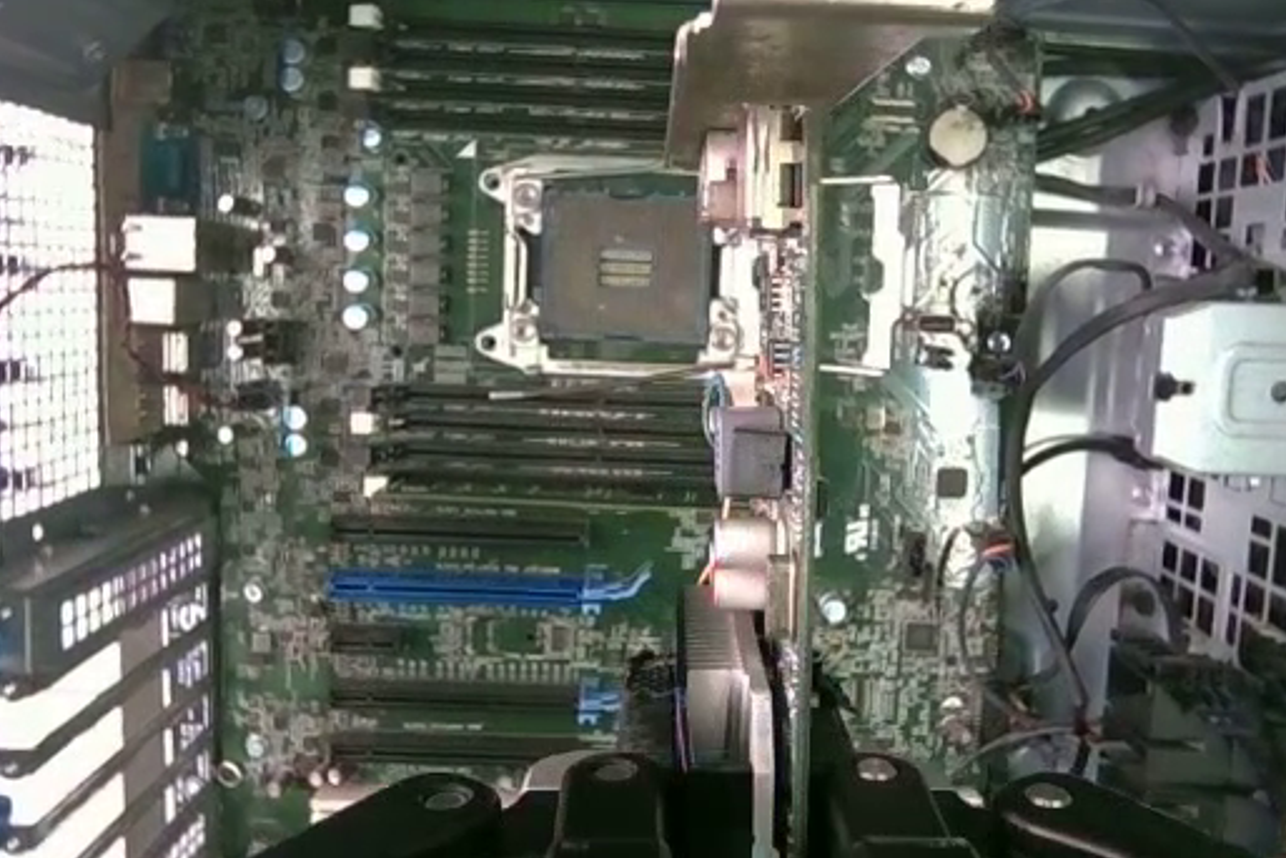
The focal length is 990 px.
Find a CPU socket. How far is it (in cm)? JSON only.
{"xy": [615, 272], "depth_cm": 34.4}
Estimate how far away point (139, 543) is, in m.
0.298
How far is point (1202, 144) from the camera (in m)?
0.355
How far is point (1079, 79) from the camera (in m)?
0.355
